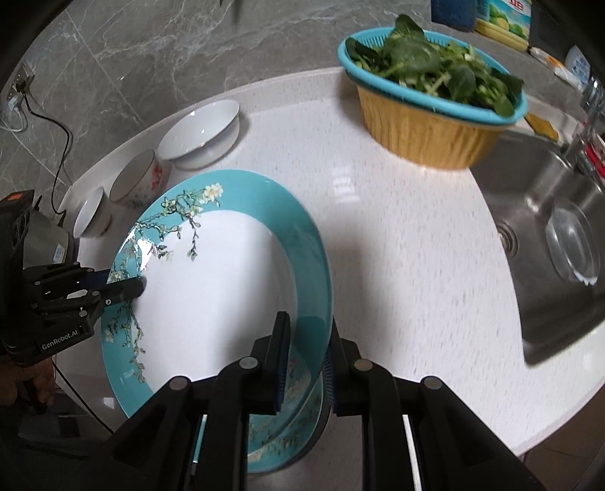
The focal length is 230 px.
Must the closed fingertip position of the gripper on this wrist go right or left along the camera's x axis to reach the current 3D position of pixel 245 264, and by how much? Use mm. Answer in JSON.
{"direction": "left", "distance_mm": 40}

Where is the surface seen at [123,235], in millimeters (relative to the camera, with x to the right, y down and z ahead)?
(-325, -45, 331)

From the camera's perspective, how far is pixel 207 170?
0.333 metres

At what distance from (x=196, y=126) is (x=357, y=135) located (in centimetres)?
29.6

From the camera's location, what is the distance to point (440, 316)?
18.6cm

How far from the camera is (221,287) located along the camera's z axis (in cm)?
16.1

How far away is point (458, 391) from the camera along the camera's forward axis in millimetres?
155

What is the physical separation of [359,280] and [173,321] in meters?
0.169

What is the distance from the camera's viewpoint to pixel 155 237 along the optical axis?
174mm

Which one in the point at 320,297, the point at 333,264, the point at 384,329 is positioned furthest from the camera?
the point at 333,264

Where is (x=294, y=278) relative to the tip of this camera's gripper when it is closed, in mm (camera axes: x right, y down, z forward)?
(-5, -26, 8)

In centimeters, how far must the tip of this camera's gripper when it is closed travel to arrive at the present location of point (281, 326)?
3.0

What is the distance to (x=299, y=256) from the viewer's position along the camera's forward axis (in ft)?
0.438

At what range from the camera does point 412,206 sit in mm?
232

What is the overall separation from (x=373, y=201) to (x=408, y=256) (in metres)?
0.074

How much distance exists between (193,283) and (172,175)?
29.2 centimetres

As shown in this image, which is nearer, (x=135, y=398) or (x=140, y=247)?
(x=135, y=398)

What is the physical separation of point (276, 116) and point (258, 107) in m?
0.047

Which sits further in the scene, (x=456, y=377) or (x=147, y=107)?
(x=147, y=107)

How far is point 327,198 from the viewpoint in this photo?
259mm

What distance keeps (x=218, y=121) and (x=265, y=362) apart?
42.1 cm

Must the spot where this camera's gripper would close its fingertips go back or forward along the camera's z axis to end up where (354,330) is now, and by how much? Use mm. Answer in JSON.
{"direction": "forward", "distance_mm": 72}

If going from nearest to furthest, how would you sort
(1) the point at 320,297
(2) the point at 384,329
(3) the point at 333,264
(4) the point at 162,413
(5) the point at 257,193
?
(4) the point at 162,413, (1) the point at 320,297, (5) the point at 257,193, (2) the point at 384,329, (3) the point at 333,264

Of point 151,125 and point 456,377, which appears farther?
point 151,125

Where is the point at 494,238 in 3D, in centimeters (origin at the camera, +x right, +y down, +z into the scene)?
(21.7, -2.5, 19.5)

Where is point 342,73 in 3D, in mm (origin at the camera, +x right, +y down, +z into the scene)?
(69, -318, 295)

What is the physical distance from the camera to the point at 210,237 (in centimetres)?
17.1
